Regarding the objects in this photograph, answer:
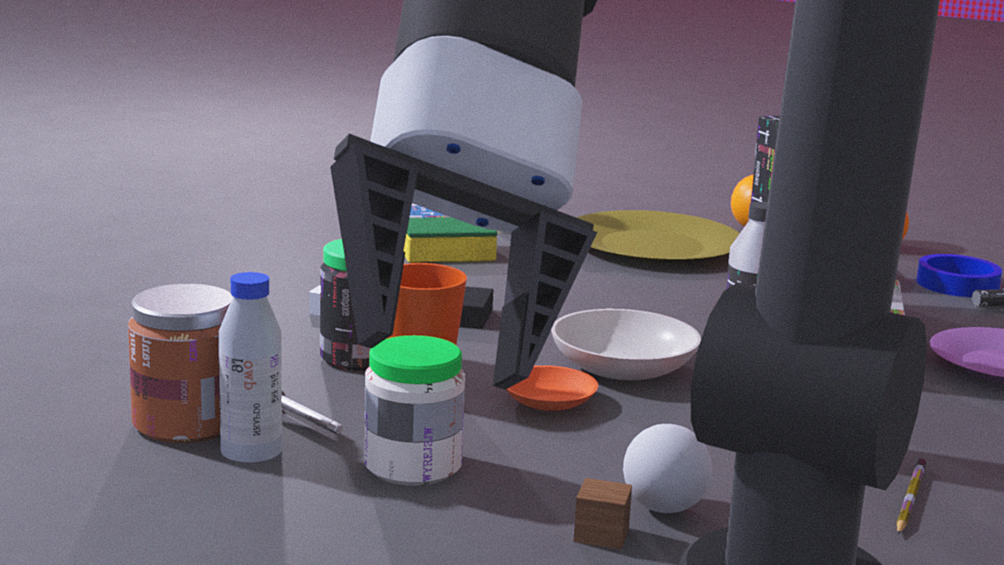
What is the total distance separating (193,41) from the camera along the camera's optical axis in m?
3.23

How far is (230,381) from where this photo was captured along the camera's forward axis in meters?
1.13

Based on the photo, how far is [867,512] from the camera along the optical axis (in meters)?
1.11

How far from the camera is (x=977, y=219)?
200.1 cm

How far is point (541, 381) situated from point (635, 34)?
2.49m

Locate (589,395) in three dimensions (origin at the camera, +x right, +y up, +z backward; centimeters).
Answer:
(7.7, -9.9, -126.6)

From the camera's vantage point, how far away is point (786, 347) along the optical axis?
0.86 m

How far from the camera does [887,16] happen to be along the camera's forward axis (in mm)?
819

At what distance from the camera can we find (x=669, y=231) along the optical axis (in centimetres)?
185.2

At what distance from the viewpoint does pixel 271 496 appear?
3.584ft

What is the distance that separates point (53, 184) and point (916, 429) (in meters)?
1.22

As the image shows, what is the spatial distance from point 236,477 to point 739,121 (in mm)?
1683

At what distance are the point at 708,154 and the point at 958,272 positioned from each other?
0.67 meters

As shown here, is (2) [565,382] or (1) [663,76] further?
(1) [663,76]

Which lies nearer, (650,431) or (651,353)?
(650,431)

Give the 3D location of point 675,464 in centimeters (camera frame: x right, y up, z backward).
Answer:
(12.7, -13.4, -105.9)

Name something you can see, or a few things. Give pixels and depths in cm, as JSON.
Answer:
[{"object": "bottle", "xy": [250, 373], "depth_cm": 112.6}, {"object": "ball", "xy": [667, 468], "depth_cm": 105.9}]

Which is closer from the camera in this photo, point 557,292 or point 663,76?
point 557,292
